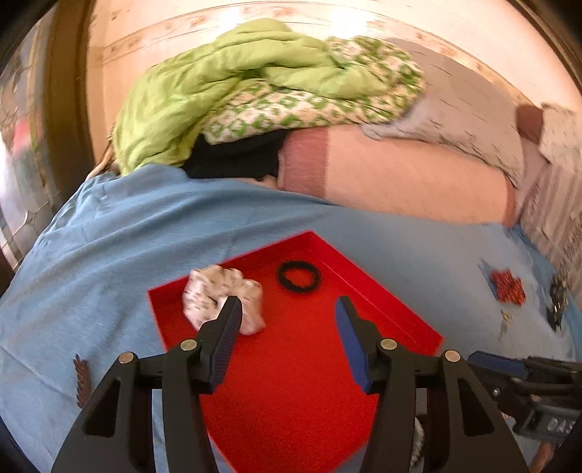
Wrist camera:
**Please give distance of point 445,103 from point 423,197. Measure in centimetres. Digits only.**
27.6

**How far is point 322,78 away from point 171,72? Measure in centimetres. Digits only.**
38.0

**Point 423,91 — depth? Measure in centimetres. Digits only.**
37.9

**Distance of point 171,72 from the lens? Measure in centimetres. Digits only.**
38.6

**Could you work out the distance between point 181,160 and point 197,322? Measure in centimetres. Digits only.**
43.1

**What's the z-distance of point 197,322 from the camera? Measure in centimetres. Digits only.**
19.4

